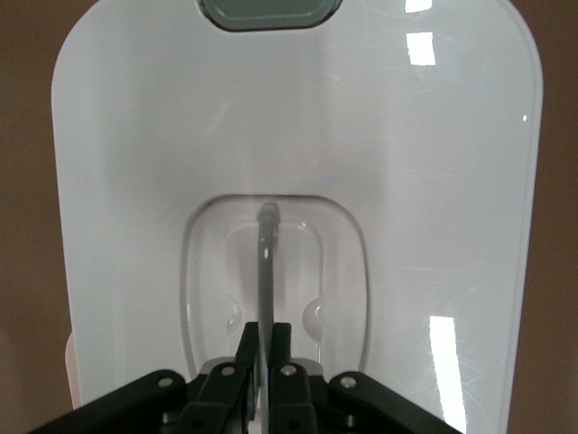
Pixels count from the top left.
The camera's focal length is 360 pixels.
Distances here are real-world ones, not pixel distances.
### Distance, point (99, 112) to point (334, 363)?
16.8 cm

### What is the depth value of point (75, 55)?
16.7 cm

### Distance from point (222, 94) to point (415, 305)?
13.1 cm

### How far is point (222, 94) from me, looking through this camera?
16.2 cm

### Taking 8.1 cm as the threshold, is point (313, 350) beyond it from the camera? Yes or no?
yes

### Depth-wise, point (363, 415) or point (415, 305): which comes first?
point (363, 415)

